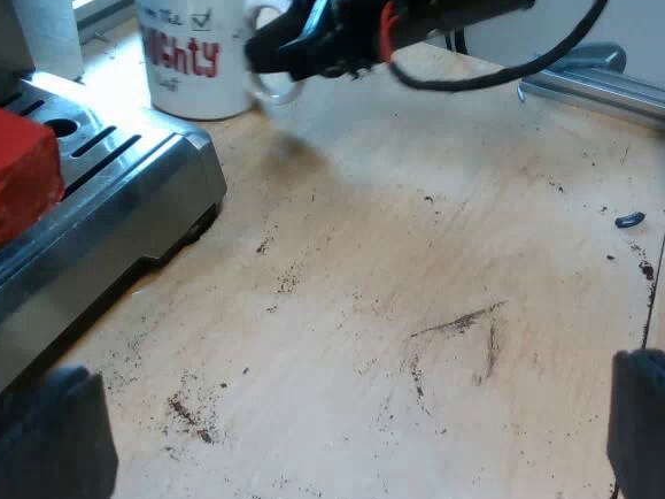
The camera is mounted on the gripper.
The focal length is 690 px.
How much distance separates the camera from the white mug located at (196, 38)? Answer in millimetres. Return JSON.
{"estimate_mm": 451}
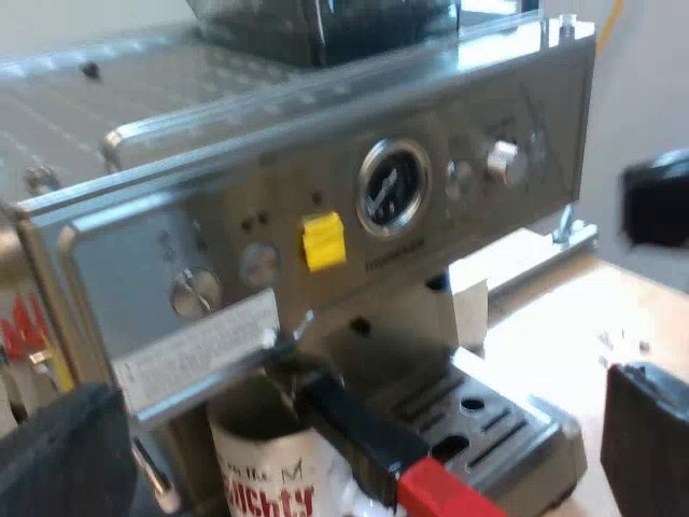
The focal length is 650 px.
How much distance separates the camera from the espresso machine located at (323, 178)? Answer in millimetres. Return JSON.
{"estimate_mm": 263}
